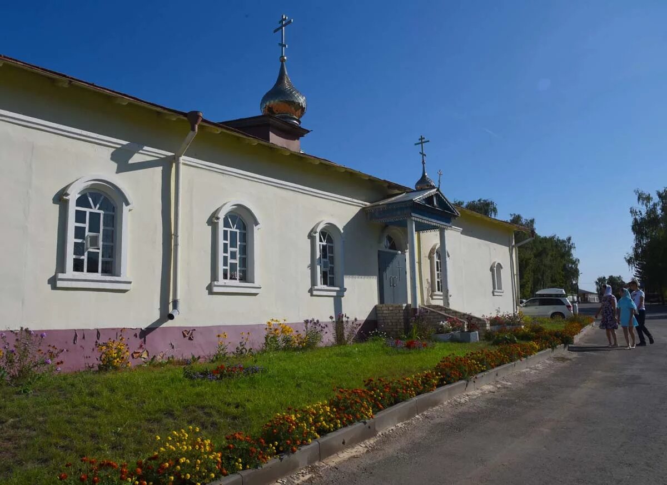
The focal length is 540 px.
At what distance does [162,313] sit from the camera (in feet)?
32.1

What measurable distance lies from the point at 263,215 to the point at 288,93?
5.40m

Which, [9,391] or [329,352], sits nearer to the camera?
[9,391]

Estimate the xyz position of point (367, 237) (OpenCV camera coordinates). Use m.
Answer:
(0.93, -0.14, 15.00)

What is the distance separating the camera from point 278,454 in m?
4.90

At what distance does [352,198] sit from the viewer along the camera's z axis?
48.2 feet

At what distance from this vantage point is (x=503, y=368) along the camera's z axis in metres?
9.73

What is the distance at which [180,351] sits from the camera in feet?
32.6

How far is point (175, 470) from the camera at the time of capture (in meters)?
4.09

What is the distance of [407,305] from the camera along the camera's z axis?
14.7 m

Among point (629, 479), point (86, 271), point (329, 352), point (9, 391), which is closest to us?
point (629, 479)

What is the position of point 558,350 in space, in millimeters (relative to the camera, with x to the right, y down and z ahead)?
(5535, 2648, 13266)

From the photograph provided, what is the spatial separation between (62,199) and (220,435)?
518cm

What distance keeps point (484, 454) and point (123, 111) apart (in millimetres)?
8042

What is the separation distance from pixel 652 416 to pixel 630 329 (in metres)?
7.85

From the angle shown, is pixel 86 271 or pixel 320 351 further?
pixel 320 351

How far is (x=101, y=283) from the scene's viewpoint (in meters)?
8.88

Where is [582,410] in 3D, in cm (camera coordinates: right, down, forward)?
(331, 223, 718)

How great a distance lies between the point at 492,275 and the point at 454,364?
1478 centimetres

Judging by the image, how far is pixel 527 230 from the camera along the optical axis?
24.2 m

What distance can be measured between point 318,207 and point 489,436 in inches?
332

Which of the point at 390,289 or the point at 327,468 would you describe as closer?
the point at 327,468

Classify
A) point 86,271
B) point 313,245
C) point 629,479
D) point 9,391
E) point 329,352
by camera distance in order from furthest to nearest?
point 313,245, point 329,352, point 86,271, point 9,391, point 629,479
